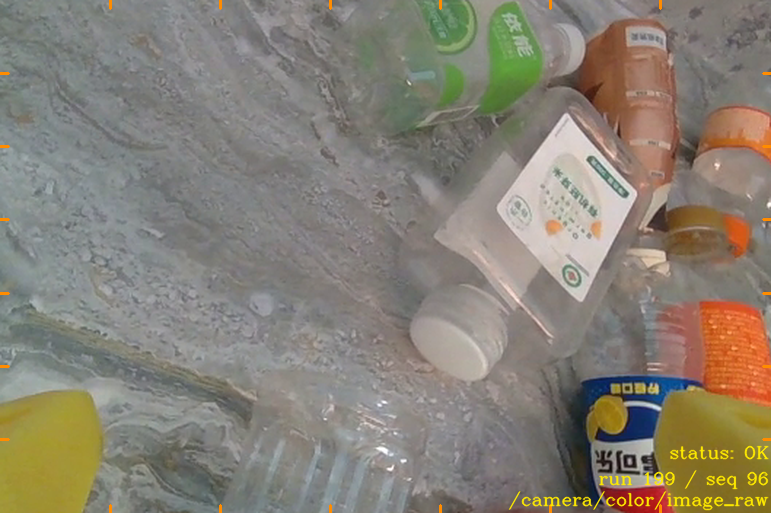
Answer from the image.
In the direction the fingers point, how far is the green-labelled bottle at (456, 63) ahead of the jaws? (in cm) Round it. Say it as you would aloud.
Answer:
Twenty centimetres
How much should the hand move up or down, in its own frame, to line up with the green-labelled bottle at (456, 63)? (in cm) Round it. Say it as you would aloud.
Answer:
Up: two centimetres
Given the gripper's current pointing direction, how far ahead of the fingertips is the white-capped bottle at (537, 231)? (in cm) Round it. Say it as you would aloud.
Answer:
Seventeen centimetres
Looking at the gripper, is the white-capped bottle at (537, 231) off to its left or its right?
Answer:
Right
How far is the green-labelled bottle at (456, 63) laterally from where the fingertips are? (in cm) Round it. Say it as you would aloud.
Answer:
Right: four centimetres
